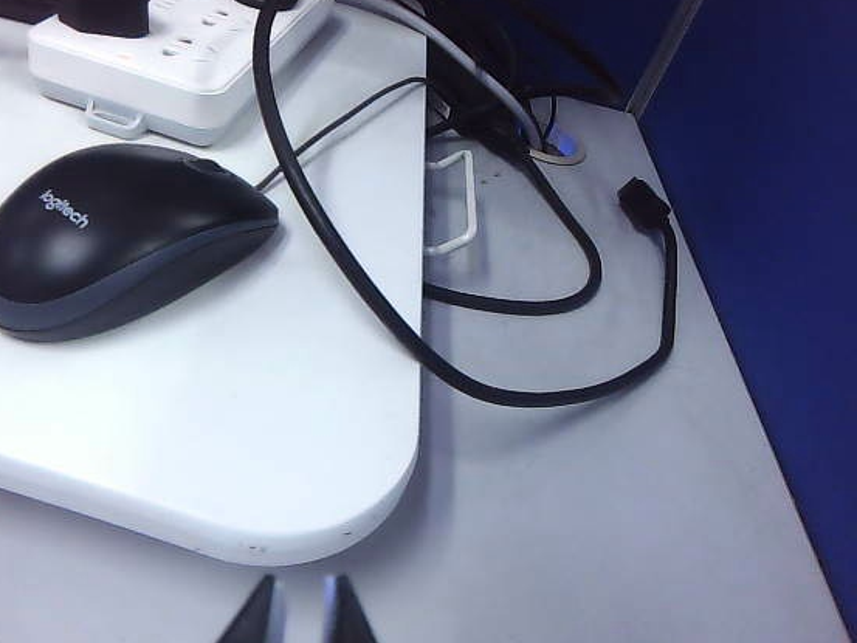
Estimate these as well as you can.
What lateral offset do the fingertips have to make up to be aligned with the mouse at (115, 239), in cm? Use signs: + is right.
-7.2
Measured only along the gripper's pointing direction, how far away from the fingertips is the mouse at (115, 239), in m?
0.131
